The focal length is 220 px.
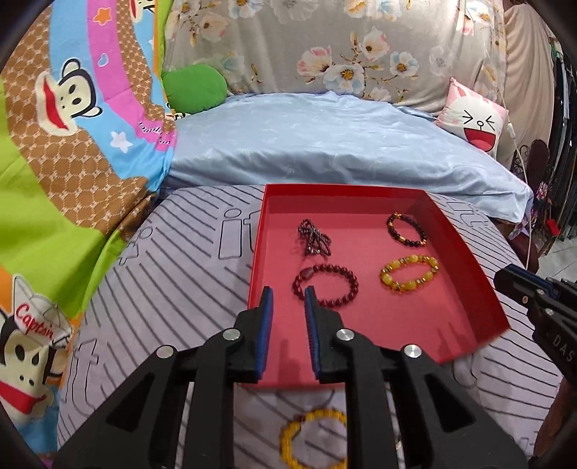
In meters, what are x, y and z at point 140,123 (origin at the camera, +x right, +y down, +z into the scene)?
(-0.386, -0.290, 0.428)

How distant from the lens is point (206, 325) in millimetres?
192

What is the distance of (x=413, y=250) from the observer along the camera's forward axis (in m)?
0.263

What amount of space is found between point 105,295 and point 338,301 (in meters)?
0.280

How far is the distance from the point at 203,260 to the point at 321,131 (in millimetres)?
446

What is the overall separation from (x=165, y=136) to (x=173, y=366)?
598 mm

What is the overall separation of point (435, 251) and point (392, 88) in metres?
1.114

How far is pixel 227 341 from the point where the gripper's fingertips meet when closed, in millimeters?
62

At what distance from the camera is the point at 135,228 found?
33.0 cm

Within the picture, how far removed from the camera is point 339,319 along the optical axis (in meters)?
0.091

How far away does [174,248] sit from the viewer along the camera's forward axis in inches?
10.59

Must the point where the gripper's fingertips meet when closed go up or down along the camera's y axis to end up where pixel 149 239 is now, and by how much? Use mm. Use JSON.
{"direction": "up", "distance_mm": 28}

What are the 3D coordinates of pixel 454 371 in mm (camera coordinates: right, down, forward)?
(163, 133, 138)

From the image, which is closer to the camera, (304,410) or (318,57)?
(304,410)

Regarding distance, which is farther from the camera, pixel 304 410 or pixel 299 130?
pixel 299 130

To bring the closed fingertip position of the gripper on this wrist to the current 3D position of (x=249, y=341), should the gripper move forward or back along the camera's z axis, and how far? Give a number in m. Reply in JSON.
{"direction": "back", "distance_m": 0.053}

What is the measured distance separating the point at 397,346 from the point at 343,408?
0.255 feet

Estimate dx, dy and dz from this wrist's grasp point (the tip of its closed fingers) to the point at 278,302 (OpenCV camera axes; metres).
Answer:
(-0.010, 0.032, 0.082)

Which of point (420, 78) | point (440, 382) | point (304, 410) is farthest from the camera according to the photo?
point (420, 78)

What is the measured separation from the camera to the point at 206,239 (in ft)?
0.927

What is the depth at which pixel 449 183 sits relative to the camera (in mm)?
436

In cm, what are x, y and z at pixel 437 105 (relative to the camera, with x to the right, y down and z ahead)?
(84.1, -72.7, 87.4)

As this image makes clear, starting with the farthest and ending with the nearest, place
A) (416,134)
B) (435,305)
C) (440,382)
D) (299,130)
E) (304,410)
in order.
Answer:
(416,134) → (299,130) → (435,305) → (304,410) → (440,382)

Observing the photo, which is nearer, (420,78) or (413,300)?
(413,300)

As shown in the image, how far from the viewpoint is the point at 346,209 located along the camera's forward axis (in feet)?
1.028

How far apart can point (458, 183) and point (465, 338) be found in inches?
17.41

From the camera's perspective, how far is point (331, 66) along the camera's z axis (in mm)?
867
